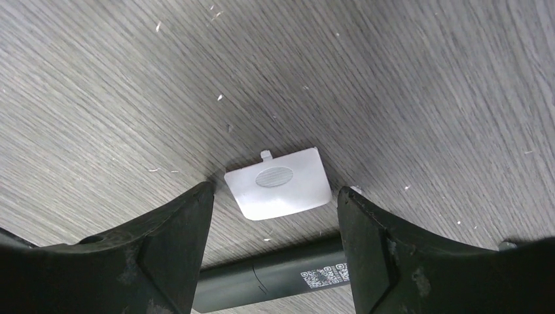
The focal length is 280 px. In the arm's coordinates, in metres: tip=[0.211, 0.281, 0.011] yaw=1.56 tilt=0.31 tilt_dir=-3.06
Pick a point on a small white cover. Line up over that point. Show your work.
Small white cover: at (288, 186)
Going straight down, the gripper lands at: (273, 190)
Gap right in the picture ≈ 0.008 m
Gap up in the picture ≈ 0.004 m
Picture right, in the arm's axes = (cos(yaw), sin(yaw)) = (cos(1.56), sin(1.56)) = (0.011, 1.000)
Picture up, in the arm's axes = (-sin(yaw), cos(yaw)) = (-1.000, 0.011)
Move = gap right × picture right + gap up × picture up = 0.008 × (0.011, 1.000) + 0.004 × (-1.000, 0.011) = (-0.004, 0.008) m
Target = tip + move = (0.211, 0.281) + (-0.004, 0.008) = (0.207, 0.289) m
Length of the move = √((-0.004)² + 0.008²) = 0.009 m
Lined up to begin with (within 0.02 m)? 0.009 < 0.02, so yes
